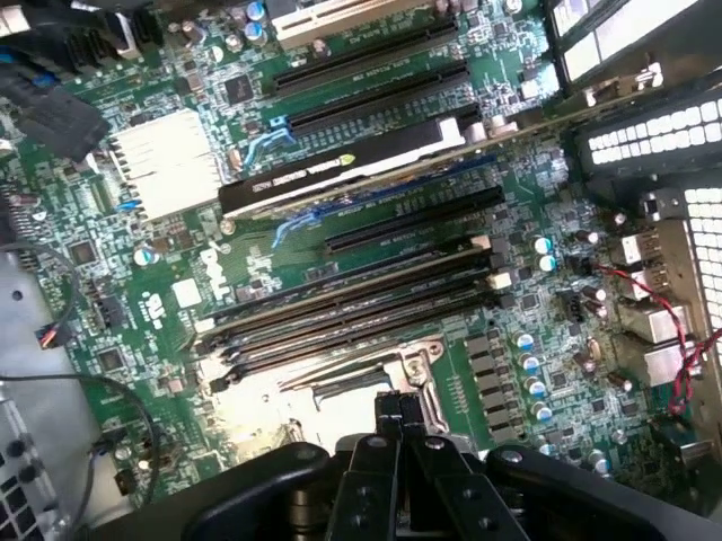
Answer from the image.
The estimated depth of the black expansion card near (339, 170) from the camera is 154 mm.
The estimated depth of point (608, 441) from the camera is 242 mm.
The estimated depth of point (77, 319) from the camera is 238 mm.
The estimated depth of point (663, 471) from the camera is 244 mm.
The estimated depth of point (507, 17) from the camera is 211 mm.
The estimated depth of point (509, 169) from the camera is 221 mm.
